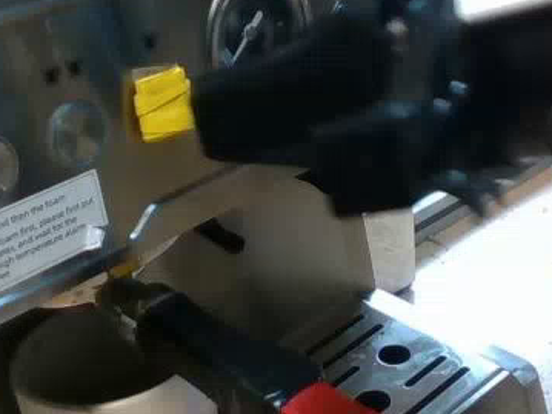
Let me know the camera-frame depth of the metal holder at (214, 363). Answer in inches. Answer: 11.9 in.
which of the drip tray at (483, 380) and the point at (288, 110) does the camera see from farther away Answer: The drip tray at (483, 380) lies farther out.
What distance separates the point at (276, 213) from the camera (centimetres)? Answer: Around 49.3 cm.
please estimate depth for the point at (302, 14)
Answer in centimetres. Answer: The depth is 32.8 cm.
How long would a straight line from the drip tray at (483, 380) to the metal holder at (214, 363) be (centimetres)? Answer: That's roughly 22.9 cm.
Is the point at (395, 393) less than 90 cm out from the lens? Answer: yes
